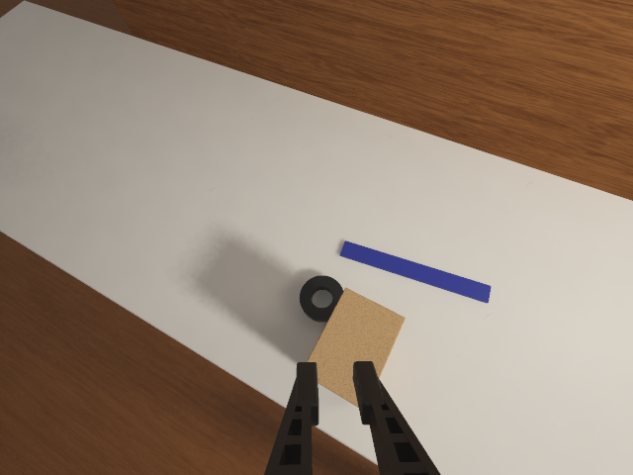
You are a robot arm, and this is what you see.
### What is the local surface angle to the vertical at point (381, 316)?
90°

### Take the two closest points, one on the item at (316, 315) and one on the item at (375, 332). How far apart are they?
0.6 cm

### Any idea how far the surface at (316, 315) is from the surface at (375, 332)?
15.4 cm

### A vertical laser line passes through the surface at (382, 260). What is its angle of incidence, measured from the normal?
0°

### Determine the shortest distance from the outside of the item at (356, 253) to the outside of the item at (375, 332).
8.6 cm

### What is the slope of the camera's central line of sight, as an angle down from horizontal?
65°

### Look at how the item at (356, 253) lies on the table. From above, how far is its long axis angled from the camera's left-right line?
21°

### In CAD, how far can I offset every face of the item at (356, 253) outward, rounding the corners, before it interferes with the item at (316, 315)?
4.3 cm

